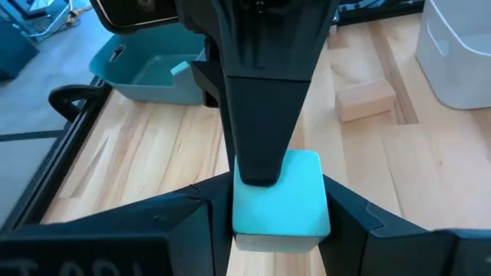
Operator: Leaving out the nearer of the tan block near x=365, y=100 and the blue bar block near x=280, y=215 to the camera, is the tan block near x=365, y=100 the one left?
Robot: yes
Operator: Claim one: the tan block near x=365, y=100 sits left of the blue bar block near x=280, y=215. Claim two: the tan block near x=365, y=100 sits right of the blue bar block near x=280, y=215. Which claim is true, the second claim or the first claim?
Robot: the second claim
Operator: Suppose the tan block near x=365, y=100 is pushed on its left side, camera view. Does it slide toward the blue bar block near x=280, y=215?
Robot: no
